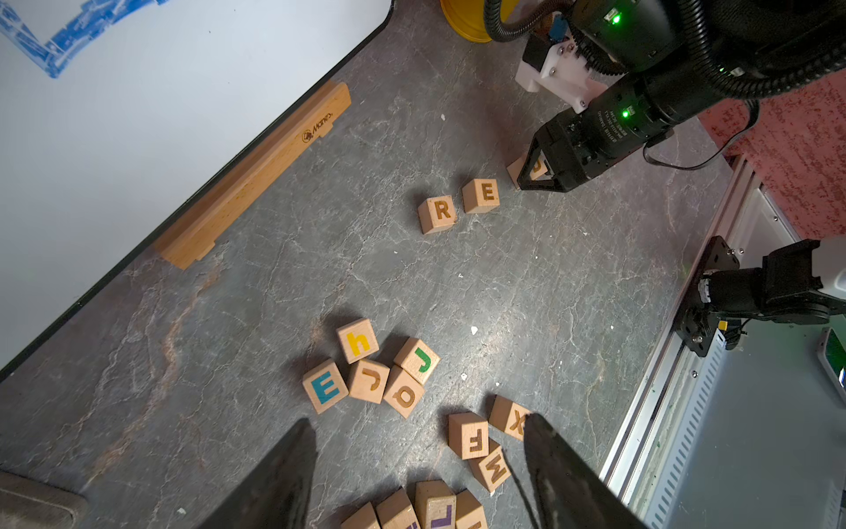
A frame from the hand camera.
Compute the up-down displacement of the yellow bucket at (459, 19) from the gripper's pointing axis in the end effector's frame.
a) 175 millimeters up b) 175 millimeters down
a)
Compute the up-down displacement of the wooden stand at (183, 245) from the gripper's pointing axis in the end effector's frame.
5 millimeters up.
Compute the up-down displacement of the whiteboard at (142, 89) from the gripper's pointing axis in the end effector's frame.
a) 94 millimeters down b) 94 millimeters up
b)
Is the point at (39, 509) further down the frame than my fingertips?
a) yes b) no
a)
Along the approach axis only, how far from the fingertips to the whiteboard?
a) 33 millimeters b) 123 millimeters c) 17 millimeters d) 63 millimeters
b)
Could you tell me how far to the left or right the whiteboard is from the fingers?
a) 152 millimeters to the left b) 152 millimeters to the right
a)
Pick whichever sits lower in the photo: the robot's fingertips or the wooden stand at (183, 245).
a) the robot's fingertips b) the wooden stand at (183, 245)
a)
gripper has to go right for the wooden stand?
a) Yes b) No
b)
